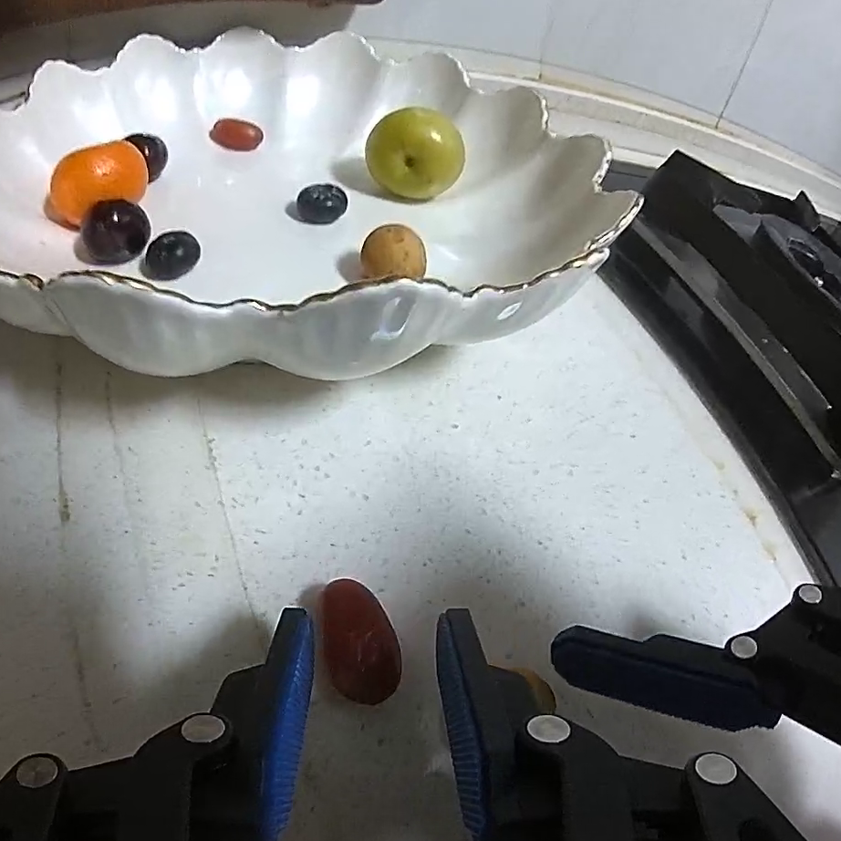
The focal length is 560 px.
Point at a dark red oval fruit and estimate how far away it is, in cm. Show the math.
Position in the image: (358, 637)
Endpoints: (356, 581), (365, 704)
Apparent span = √((365 − 356)² + (704 − 581)²) = 123 px
Actual span ≈ 3.1 cm
Depth = focal length × actual span / apparent span = 560 × 3.1 / 123 = 14.1 cm
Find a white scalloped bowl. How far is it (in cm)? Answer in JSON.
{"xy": [524, 225], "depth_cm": 22.7}
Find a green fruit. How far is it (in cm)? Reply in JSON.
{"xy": [413, 147], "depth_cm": 22.6}
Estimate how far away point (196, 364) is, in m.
0.14
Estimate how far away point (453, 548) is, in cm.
16.3
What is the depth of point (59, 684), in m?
0.12
